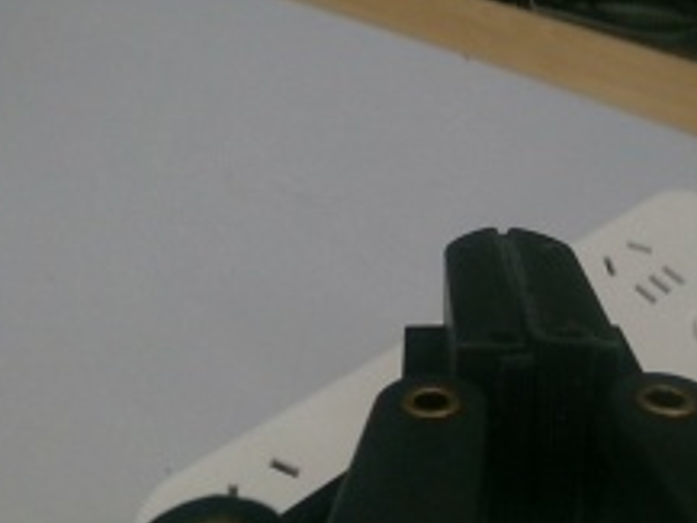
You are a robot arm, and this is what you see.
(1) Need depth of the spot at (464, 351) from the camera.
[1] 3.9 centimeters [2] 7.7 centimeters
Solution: 2
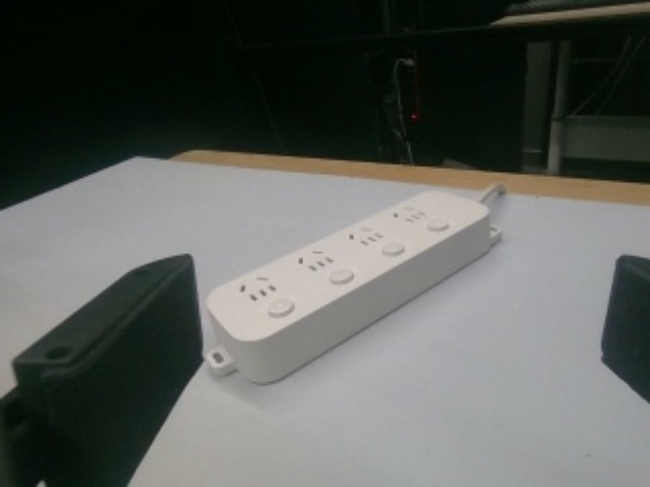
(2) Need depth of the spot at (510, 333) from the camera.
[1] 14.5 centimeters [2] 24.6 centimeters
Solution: 2
